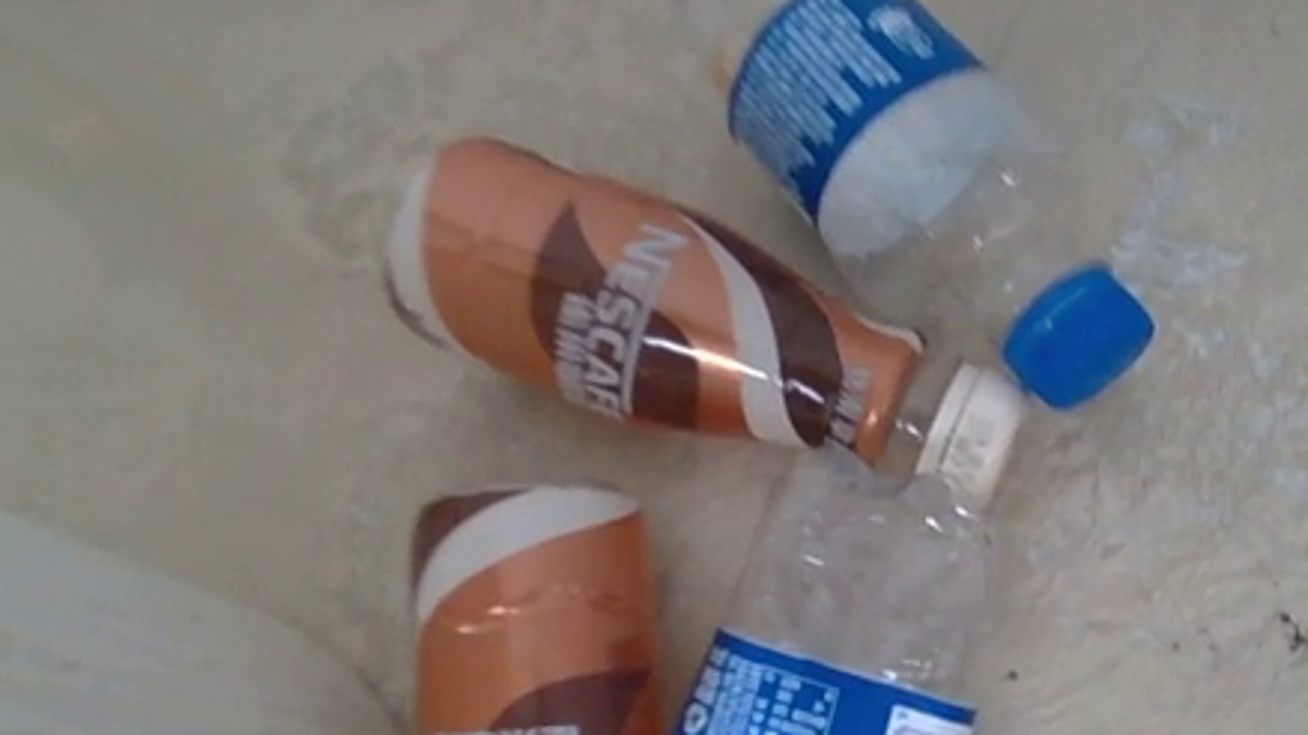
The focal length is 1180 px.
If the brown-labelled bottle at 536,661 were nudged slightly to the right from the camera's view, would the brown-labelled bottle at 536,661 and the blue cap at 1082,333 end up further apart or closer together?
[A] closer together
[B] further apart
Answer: A
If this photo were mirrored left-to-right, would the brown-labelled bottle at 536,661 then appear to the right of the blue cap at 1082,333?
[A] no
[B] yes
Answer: B
